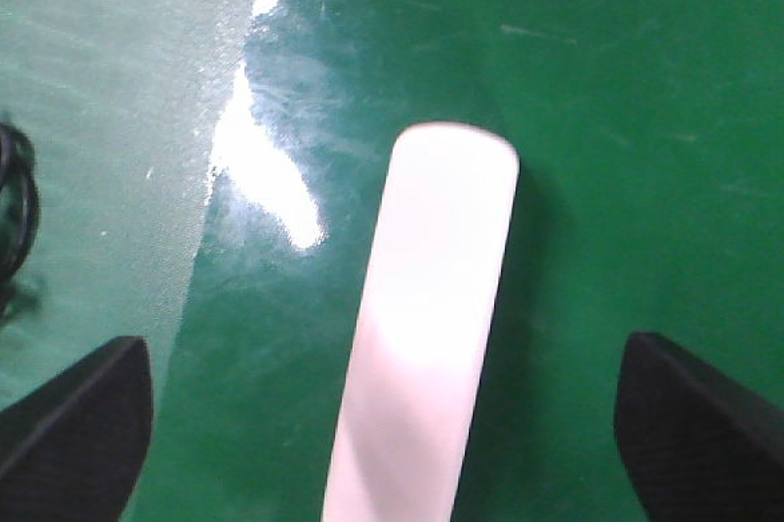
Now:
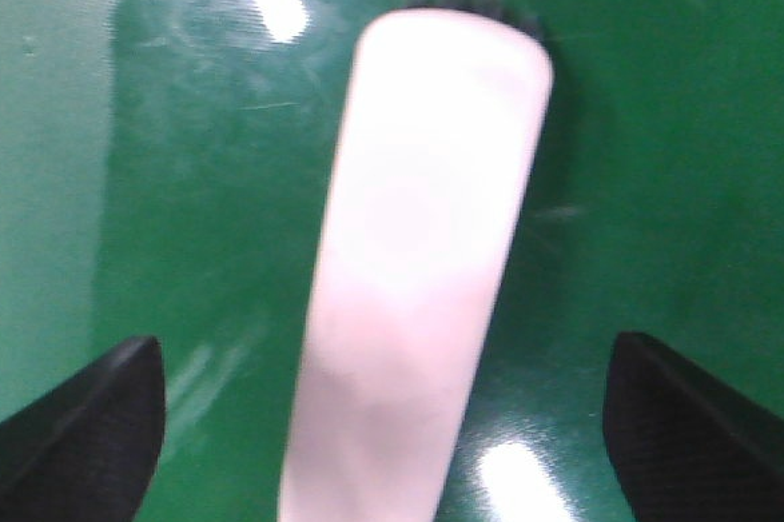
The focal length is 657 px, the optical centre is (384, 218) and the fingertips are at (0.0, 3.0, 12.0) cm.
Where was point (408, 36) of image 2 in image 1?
[425, 139]
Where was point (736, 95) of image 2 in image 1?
[661, 205]
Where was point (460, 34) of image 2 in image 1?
[457, 137]
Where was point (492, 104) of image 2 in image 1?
[479, 181]
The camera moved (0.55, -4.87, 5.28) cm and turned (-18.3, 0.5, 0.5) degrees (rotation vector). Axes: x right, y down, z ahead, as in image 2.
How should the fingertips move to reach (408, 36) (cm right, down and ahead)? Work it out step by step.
In image 1: (425, 139)
Lens distortion: small
Without the rotation = (425, 139) rotated by (18.3, -0.5, -0.5) degrees = (421, -91)
Disparity in y = -91 - 36 = -127 px
Pixels from centre = -91 - 218 = -309 px
Depth = (focal length × move down - pixels from centre × move ahead) / disparity = (657 × (-4.87) - (-309) × 5.28) / (-127) = (-3199.59 - (-1631.52)) / (-127) = -1568.07 / (-127) = 12.3 cm
Right of the camera = (x - centre x) × depth / focal length = (408 - 384) × 12.3 / 657 = 0.4 cm
Down from the camera = (y - centre y) × depth / focal length = (36 - 218) × 12.3 / 657 = -3.4 cm
Offset = (right, down, depth) - fingertips = (0.4, -3.4, 12.3) - (0.0, 3.0, 12.0) = (0.4, -6.4, 0.3) cm
Would the fingertips close on that exact spot? no
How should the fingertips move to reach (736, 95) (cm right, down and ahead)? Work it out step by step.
In image 1: (661, 205)
Lens distortion: small
Without the rotation = (661, 205) rotated by (18.3, -0.5, -0.5) degrees = (670, -16)
Disparity in y = -16 - 95 = -111 px
Pixels from centre = -16 - 218 = -234 px
Depth = (focal length × move down - pixels from centre × move ahead) / disparity = (657 × (-4.87) - (-234) × 5.28) / (-111) = (-3199.59 - (-1235.52)) / (-111) = -1964.07 / (-111) = 17.7 cm
Right of the camera = (x - centre x) × depth / focal length = (736 - 384) × 17.7 / 657 = 9.5 cm
Down from the camera = (y - centre y) × depth / focal length = (95 - 218) × 17.7 / 657 = -3.3 cm
Offset = (right, down, depth) - fingertips = (9.5, -3.3, 17.7) - (0.0, 3.0, 12.0) = (9.5, -6.3, 5.7) cm
Would the fingertips close on that exact spot? no
